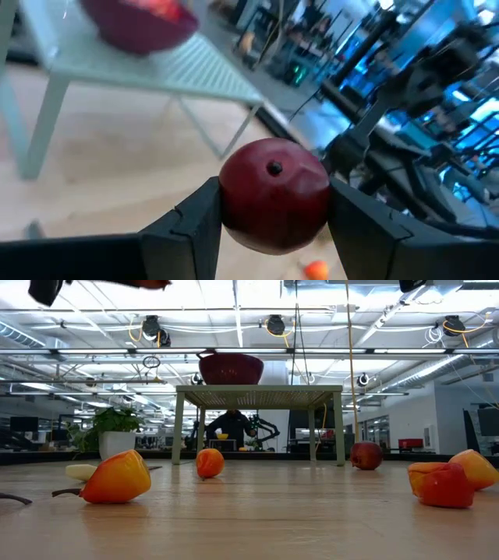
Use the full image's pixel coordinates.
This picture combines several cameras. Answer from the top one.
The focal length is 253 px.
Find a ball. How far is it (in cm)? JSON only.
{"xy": [275, 193], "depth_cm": 8.7}
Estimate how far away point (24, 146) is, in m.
0.307
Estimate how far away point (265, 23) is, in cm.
491.5
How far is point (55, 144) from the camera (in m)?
0.335
